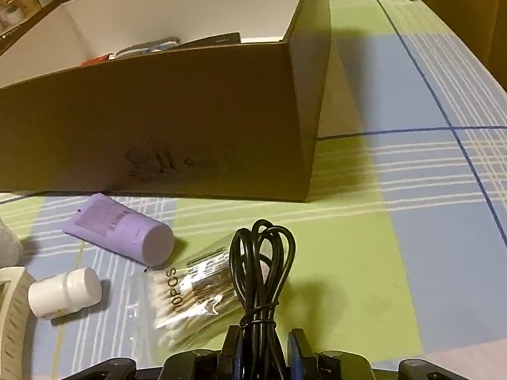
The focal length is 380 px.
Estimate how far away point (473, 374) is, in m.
0.168
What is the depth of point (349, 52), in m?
0.349
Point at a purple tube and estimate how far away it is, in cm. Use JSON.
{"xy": [103, 222], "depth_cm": 24.2}
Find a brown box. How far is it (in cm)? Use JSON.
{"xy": [220, 121], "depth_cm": 20.1}
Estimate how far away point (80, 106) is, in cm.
20.5
